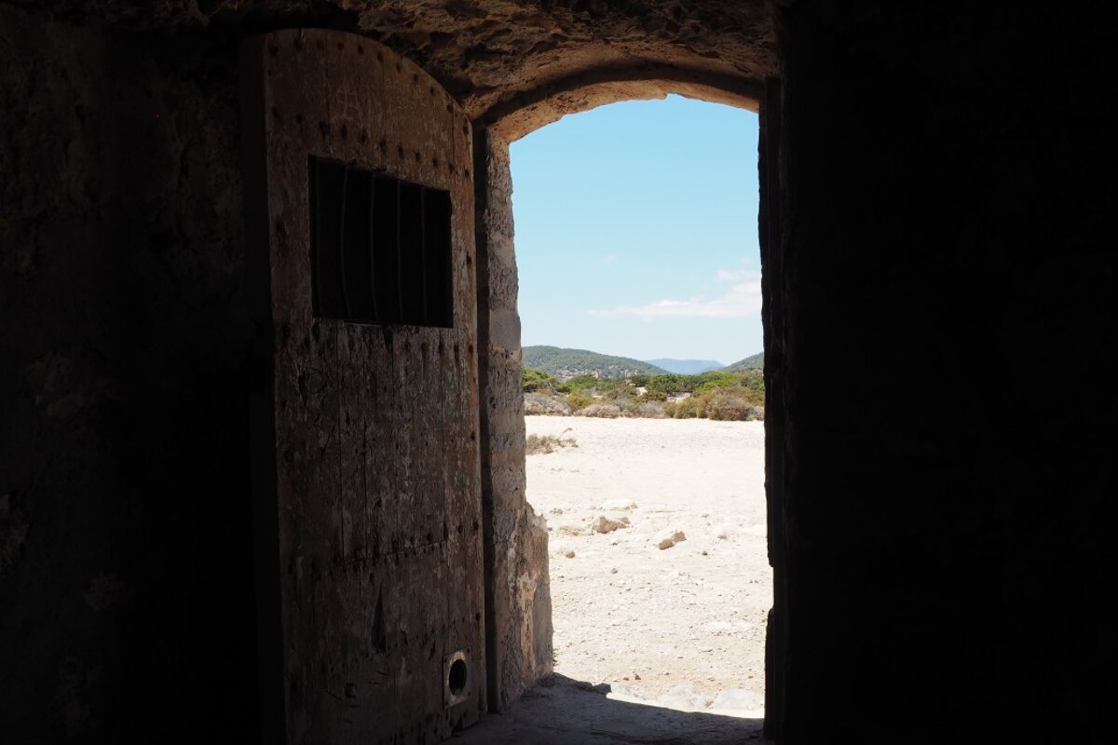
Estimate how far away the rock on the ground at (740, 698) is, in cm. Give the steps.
Endpoints: (713, 701), (763, 702)
True size ≈ 20.8 cm
Apparent size = √((763 − 713)² + (702 − 701)²) = 50 px
Focal length ≈ 990 px
Distance from the camera = focal length × true size ÷ apparent size = 990 × 20.8 ÷ 50 = 411.8 cm
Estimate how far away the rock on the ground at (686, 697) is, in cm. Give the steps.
Endpoints: (663, 693), (711, 702)
True size ≈ 20.5 cm
Apparent size = √((711 − 663)² + (702 − 693)²) = 49 px
Distance from the camera = focal length × true size ÷ apparent size = 990 × 20.5 ÷ 49 = 414.2 cm
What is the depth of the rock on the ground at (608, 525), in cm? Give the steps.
Endpoints: (592, 523), (628, 525)
True size ≈ 28.2 cm
Apparent size = √((628 − 592)² + (525 − 523)²) = 36 px
Distance from the camera = focal length × true size ÷ apparent size = 990 × 28.2 ÷ 36 = 775.5 cm
